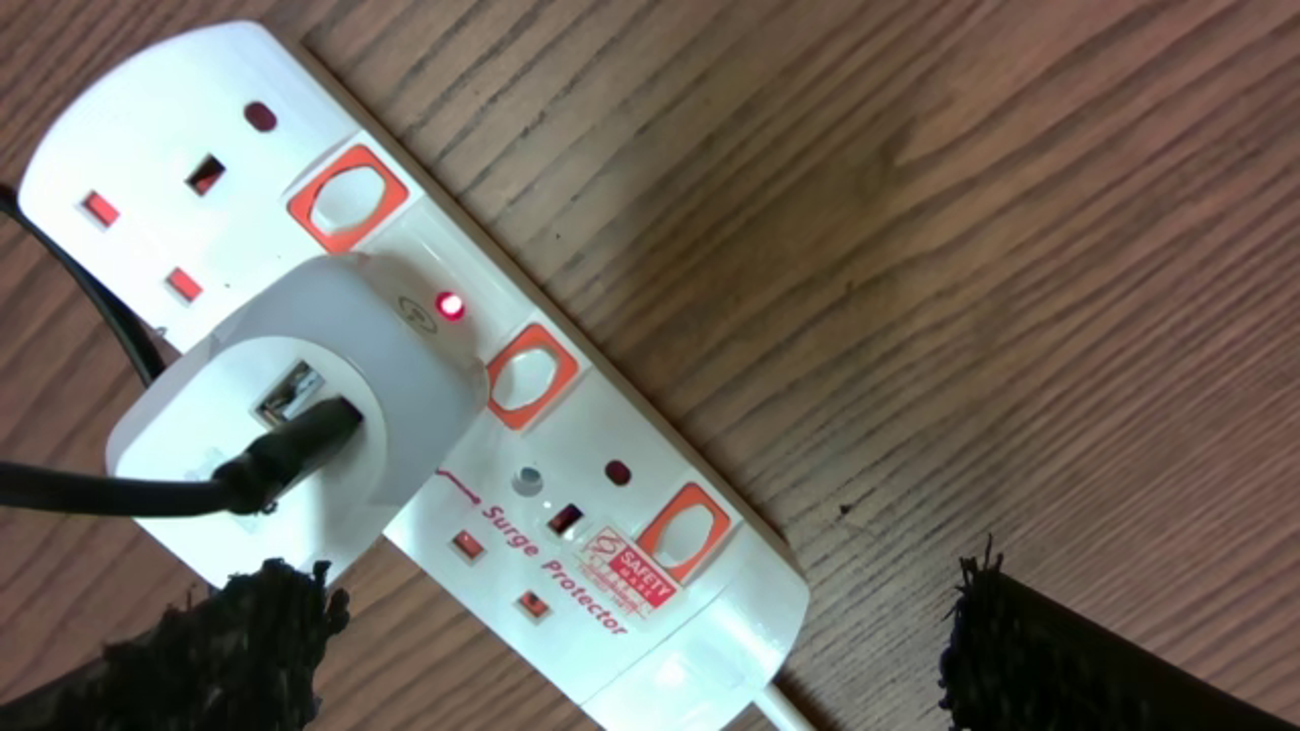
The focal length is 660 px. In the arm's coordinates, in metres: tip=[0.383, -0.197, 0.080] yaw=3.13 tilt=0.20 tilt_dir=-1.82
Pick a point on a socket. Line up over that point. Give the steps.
Socket: at (632, 516)
Going straight down, the gripper lands at: (632, 445)
Offset right in the picture ≈ 0.000 m
Offset up in the picture ≈ -0.017 m
Picture right, in the arm's axes = (cos(yaw), sin(yaw)) = (cos(3.13), sin(3.13)) = (-1.000, 0.012)
Picture up, in the arm's axes = (-sin(yaw), cos(yaw)) = (-0.012, -1.000)
Move = offset right · picture right + offset up · picture up = 0.000 · (-1.000, 0.012) + (-0.017) · (-0.012, -1.000) = (0.000, 0.017) m
New position = tip + move = (0.383, -0.197) + (0.000, 0.017) = (0.383, -0.180) m
Distance to move = √(0.000² + 0.017²) = 0.017 m
Already lined up (within 0.02 m)? 0.017 < 0.02, so yes
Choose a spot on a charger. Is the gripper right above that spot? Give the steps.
Charger: at (285, 439)
Going straight down, the gripper lands at: (632, 445)
Offset right in the picture ≈ -0.054 m
Offset up in the picture ≈ 0.021 m
Picture right, in the arm's axes = (cos(yaw), sin(yaw)) = (cos(3.13), sin(3.13)) = (-1.000, 0.012)
Picture up, in the arm's axes = (-sin(yaw), cos(yaw)) = (-0.012, -1.000)
Move = offset right · picture right + offset up · picture up = -0.054 · (-1.000, 0.012) + 0.021 · (-0.012, -1.000) = (0.054, -0.022) m
New position = tip + move = (0.383, -0.197) + (0.054, -0.022) = (0.437, -0.219) m
Distance to move = √(0.054² + (-0.022)²) = 0.058 m
Lined up (within 0.02 m)? 0.058 ≥ 0.02, so no
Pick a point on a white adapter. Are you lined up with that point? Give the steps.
White adapter: at (242, 396)
Going straight down, the gripper lands at: (632, 445)
Offset right in the picture ≈ -0.070 m
Offset up in the picture ≈ 0.022 m
Picture right, in the arm's axes = (cos(yaw), sin(yaw)) = (cos(3.13), sin(3.13)) = (-1.000, 0.012)
Picture up, in the arm's axes = (-sin(yaw), cos(yaw)) = (-0.012, -1.000)
Move = offset right · picture right + offset up · picture up = -0.070 · (-1.000, 0.012) + 0.022 · (-0.012, -1.000) = (0.070, -0.023) m
New position = tip + move = (0.383, -0.197) + (0.070, -0.023) = (0.453, -0.220) m
Distance to move = √(0.070² + (-0.023)²) = 0.074 m
Lined up (within 0.02 m)? 0.074 ≥ 0.02, so no
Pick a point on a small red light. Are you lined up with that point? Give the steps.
Small red light: at (449, 307)
Going straight down, the gripper lands at: (632, 445)
Offset right in the picture ≈ -0.040 m
Offset up in the picture ≈ 0.034 m
Picture right, in the arm's axes = (cos(yaw), sin(yaw)) = (cos(3.13), sin(3.13)) = (-1.000, 0.012)
Picture up, in the arm's axes = (-sin(yaw), cos(yaw)) = (-0.012, -1.000)
Move = offset right · picture right + offset up · picture up = -0.040 · (-1.000, 0.012) + 0.034 · (-0.012, -1.000) = (0.040, -0.034) m
New position = tip + move = (0.383, -0.197) + (0.040, -0.034) = (0.423, -0.231) m
Distance to move = √(0.040² + (-0.034)²) = 0.052 m
Lined up (within 0.02 m)? 0.052 ≥ 0.02, so no
